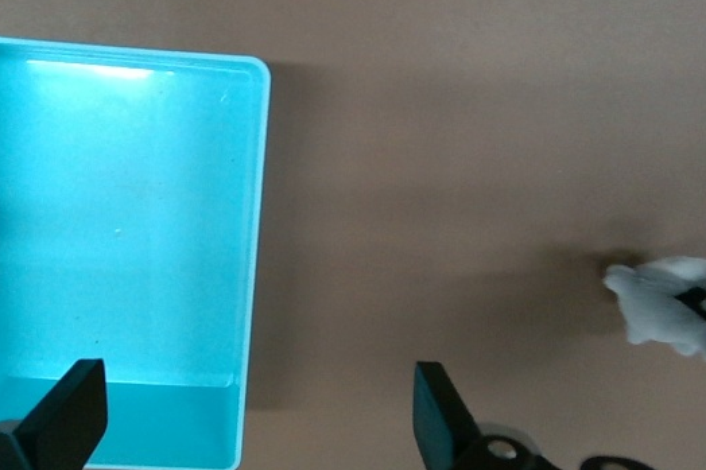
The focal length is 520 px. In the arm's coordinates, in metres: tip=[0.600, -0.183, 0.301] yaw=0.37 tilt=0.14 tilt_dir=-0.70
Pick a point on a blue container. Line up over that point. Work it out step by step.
Blue container: at (80, 181)
Going straight down, the gripper lands at: (258, 222)
Error right in the picture ≈ -0.152 m
Error up in the picture ≈ 0.016 m
Picture right, in the arm's axes = (cos(yaw), sin(yaw)) = (cos(0.37), sin(0.37)) = (0.932, 0.362)
Picture up, in the arm's axes = (-sin(yaw), cos(yaw)) = (-0.362, 0.932)
Move = error right · picture right + error up · picture up = -0.152 · (0.932, 0.362) + 0.016 · (-0.362, 0.932) = (-0.147, -0.040) m
Goal = tip + move = (0.600, -0.183) + (-0.147, -0.040) = (0.453, -0.223) m
Distance to move = √((-0.147)² + (-0.040)²) = 0.152 m
Lined up before moving (within 0.02 m)? 0.152 ≥ 0.02, so no
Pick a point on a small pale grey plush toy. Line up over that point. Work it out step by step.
Small pale grey plush toy: at (667, 295)
Going straight down, the gripper lands at: (258, 222)
Error right in the picture ≈ 0.347 m
Error up in the picture ≈ -0.089 m
Picture right, in the arm's axes = (cos(yaw), sin(yaw)) = (cos(0.37), sin(0.37)) = (0.932, 0.362)
Picture up, in the arm's axes = (-sin(yaw), cos(yaw)) = (-0.362, 0.932)
Move = error right · picture right + error up · picture up = 0.347 · (0.932, 0.362) + (-0.089) · (-0.362, 0.932) = (0.356, 0.043) m
Goal = tip + move = (0.600, -0.183) + (0.356, 0.043) = (0.956, -0.140) m
Distance to move = √(0.356² + 0.043²) = 0.359 m
Lined up before moving (within 0.02 m)? 0.359 ≥ 0.02, so no
